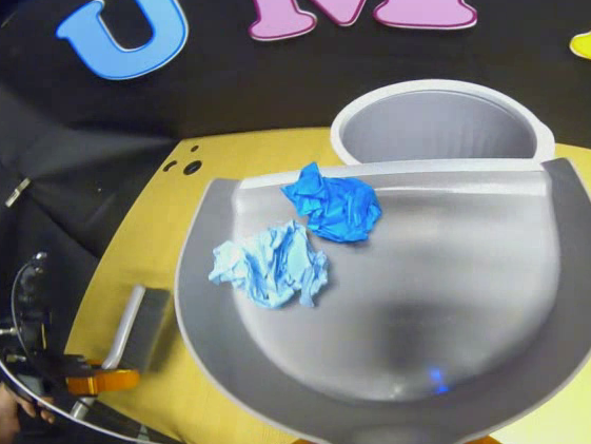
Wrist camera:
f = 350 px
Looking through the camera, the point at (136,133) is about 73.3 centimeters away.
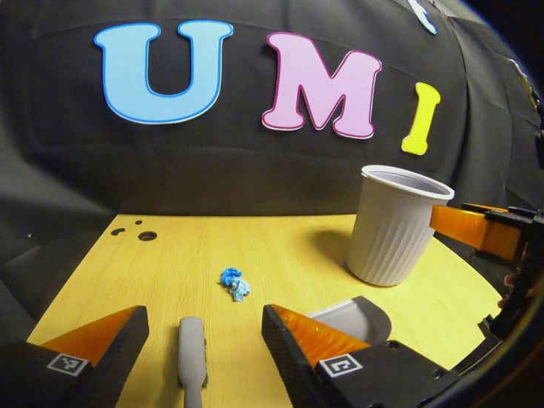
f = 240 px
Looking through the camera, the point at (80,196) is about 51.1 centimeters away.
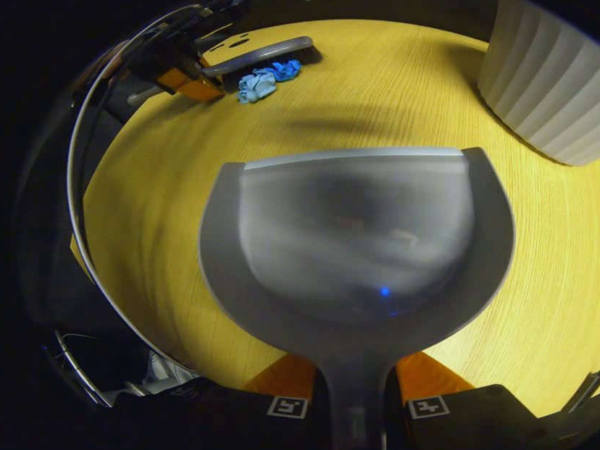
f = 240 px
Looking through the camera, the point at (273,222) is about 16.3 centimeters away.
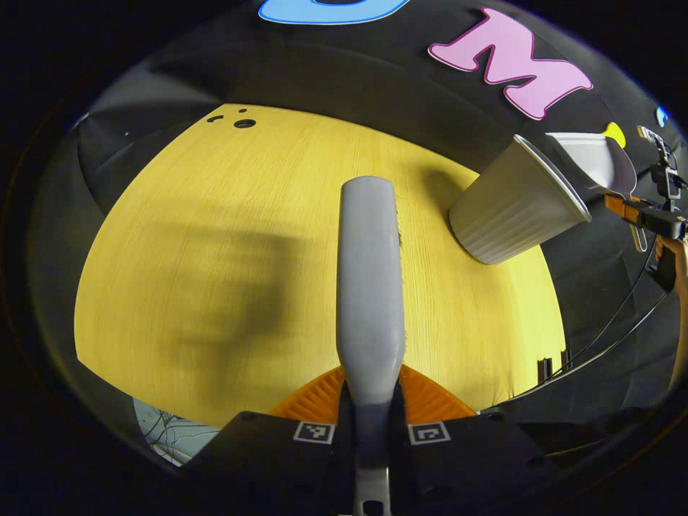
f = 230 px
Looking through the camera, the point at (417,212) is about 43.4 centimeters away.
